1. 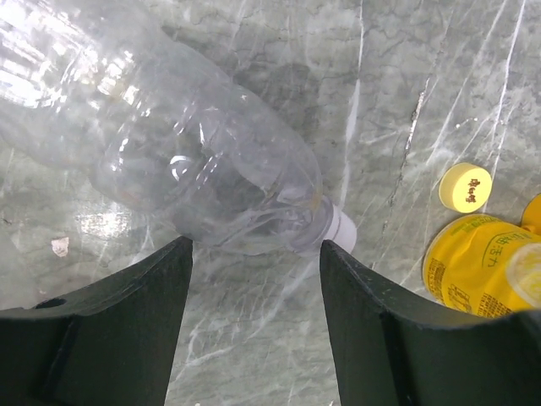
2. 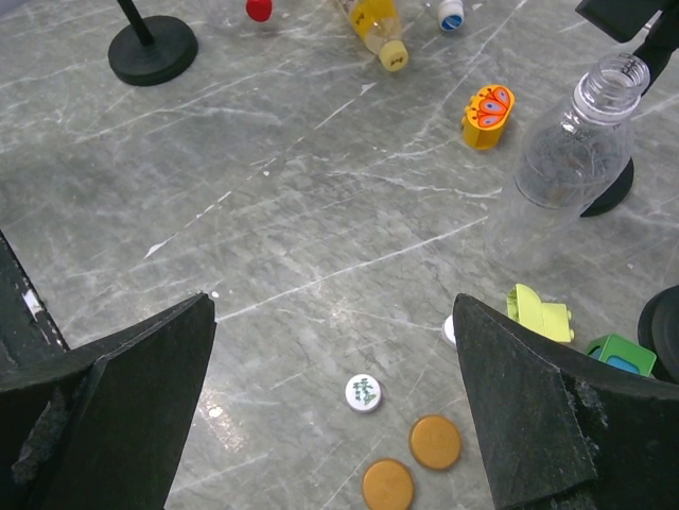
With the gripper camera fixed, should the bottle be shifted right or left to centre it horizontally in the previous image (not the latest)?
right
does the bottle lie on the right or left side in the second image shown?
right
